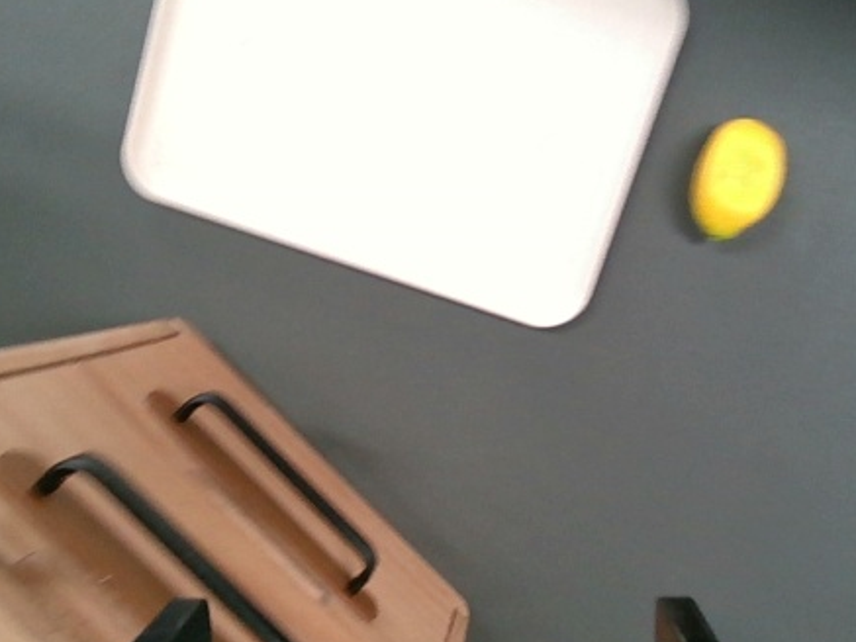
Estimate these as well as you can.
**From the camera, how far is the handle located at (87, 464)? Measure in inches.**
13.5 inches

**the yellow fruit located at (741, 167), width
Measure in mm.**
61 millimetres

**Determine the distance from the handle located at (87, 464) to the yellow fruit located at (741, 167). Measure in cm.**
44.1 centimetres

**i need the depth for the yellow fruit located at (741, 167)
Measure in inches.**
20.5 inches

